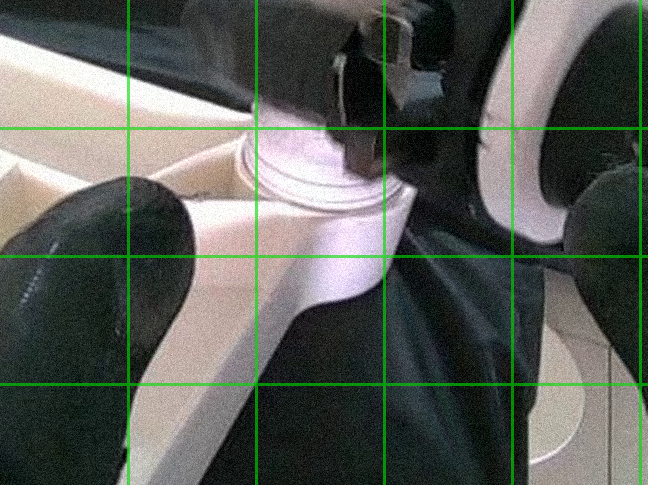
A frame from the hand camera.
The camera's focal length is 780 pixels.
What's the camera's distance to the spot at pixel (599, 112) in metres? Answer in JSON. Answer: {"value_m": 0.139}
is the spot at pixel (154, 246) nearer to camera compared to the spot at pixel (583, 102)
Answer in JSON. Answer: {"value": true}
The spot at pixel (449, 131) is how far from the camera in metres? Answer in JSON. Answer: {"value_m": 0.158}
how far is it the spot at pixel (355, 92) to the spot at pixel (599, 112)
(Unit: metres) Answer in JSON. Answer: {"value_m": 0.048}
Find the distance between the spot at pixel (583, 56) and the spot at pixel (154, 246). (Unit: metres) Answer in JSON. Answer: {"value_m": 0.091}
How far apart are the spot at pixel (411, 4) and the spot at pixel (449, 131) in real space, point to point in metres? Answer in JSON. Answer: {"value_m": 0.027}
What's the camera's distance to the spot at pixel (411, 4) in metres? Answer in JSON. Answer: {"value_m": 0.153}
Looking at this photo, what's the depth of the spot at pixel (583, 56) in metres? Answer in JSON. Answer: {"value_m": 0.140}
